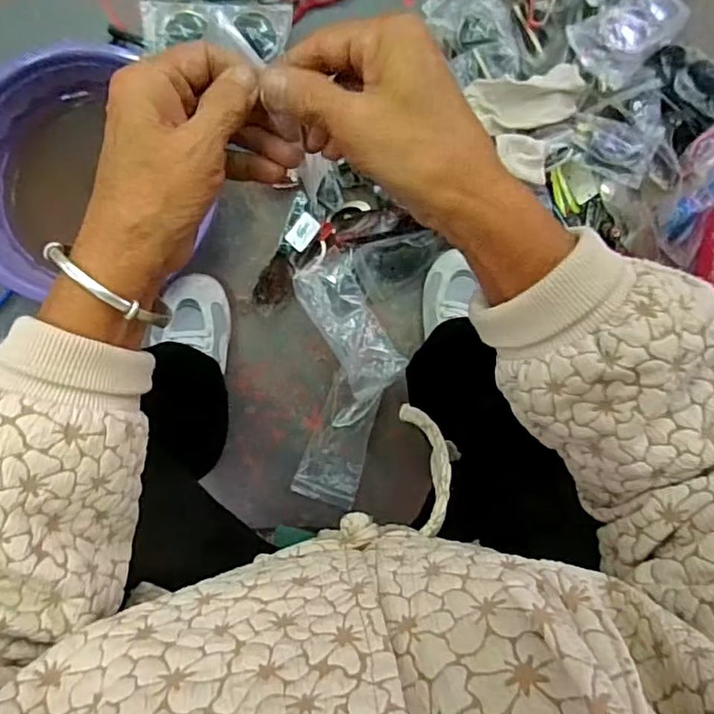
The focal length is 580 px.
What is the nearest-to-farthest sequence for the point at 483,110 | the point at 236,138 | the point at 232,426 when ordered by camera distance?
1. the point at 236,138
2. the point at 483,110
3. the point at 232,426

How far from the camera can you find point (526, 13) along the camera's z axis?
2.398 feet

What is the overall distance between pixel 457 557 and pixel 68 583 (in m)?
0.17

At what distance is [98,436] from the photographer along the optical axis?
247 mm

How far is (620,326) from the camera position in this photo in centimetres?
23.3

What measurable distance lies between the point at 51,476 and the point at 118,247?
99 millimetres

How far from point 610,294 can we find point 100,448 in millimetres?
227

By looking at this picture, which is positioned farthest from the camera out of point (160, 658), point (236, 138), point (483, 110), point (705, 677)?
point (483, 110)

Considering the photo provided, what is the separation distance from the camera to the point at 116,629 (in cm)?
22.1

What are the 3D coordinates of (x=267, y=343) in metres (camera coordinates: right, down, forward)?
(-0.116, -0.020, 0.747)

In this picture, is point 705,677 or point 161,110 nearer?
point 705,677

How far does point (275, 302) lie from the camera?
73.7 centimetres

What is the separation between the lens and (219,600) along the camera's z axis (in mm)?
234

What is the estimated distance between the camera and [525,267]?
0.25 meters

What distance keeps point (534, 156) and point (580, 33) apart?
0.20 meters

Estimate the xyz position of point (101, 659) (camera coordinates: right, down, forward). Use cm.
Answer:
(-9.0, 10.6, 20.6)

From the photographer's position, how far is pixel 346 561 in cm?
24.8

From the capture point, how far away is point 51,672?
20.9cm

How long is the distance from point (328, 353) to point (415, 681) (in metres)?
0.57

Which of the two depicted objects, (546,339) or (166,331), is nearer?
(546,339)

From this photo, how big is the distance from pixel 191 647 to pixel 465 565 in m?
0.10

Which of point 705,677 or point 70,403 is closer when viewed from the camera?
point 705,677

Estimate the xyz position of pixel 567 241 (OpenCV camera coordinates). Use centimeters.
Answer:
(8.9, -4.9, 24.3)
